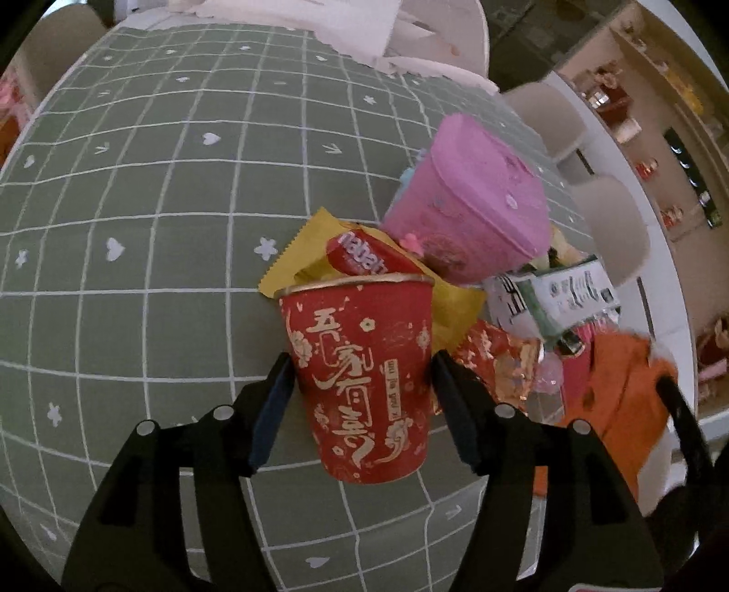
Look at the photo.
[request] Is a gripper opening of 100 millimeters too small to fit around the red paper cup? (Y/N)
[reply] N
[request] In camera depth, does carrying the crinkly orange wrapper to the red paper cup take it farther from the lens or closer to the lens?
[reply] Closer
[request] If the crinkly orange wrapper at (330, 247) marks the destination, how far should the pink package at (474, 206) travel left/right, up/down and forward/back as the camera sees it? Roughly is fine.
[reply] 67 millimeters left, 13 millimeters down and 44 millimeters forward
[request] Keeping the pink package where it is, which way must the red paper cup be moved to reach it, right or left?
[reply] Right
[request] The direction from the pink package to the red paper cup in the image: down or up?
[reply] Down
